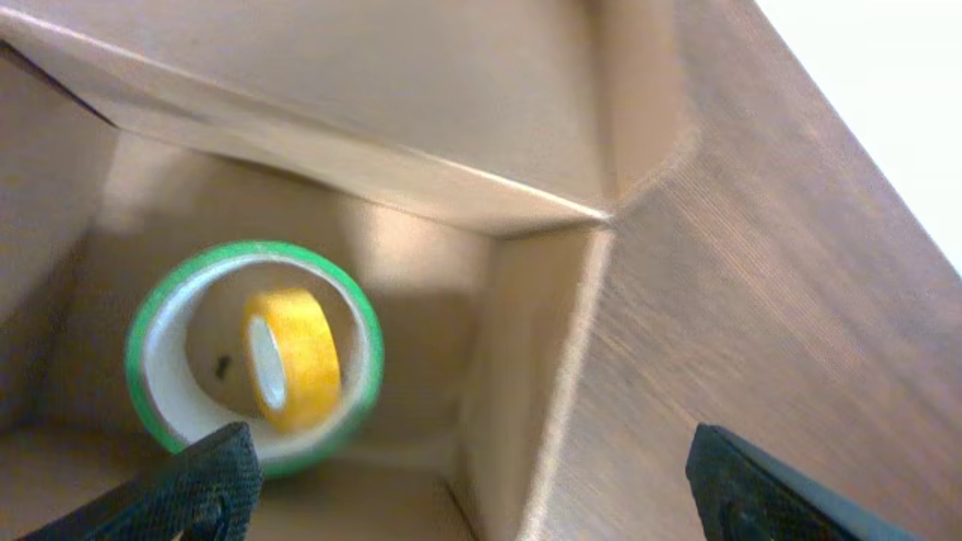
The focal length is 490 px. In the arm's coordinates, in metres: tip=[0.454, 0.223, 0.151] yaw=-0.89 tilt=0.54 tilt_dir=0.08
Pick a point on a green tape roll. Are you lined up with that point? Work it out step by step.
Green tape roll: pixel (182, 414)
Going straight down, the gripper lands at: (375, 339)
Offset right in the picture: about -0.079 m
Offset up in the picture: about -0.023 m
Picture right, in the arm's axes = (cos(yaw), sin(yaw)) = (cos(-0.89), sin(-0.89)) = (0.629, -0.777)
Picture up, in the arm's axes = (-sin(yaw), cos(yaw)) = (0.777, 0.629)
Move = offset right * picture right + offset up * picture up = -0.079 * (0.629, -0.777) + (-0.023) * (0.777, 0.629) = (-0.068, 0.047) m
Goal = tip + move = (0.454, 0.223) + (-0.068, 0.047) = (0.386, 0.270) m
Distance to move = sqrt((-0.068)^2 + 0.047^2) = 0.083 m
Lined up (within 0.02 m)? 0.083 >= 0.02, so no
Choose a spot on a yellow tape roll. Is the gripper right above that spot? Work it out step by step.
Yellow tape roll: pixel (292, 353)
Going straight down, the gripper lands at: (375, 339)
Offset right in the picture: about -0.038 m
Offset up in the picture: about 0.000 m
Picture right, in the arm's axes = (cos(yaw), sin(yaw)) = (cos(-0.89), sin(-0.89)) = (0.629, -0.777)
Picture up, in the arm's axes = (-sin(yaw), cos(yaw)) = (0.777, 0.629)
Move = offset right * picture right + offset up * picture up = -0.038 * (0.629, -0.777) + 0.000 * (0.777, 0.629) = (-0.024, 0.030) m
Goal = tip + move = (0.454, 0.223) + (-0.024, 0.030) = (0.430, 0.253) m
Distance to move = sqrt((-0.024)^2 + 0.030^2) = 0.038 m
Lined up (within 0.02 m)? 0.038 >= 0.02, so no
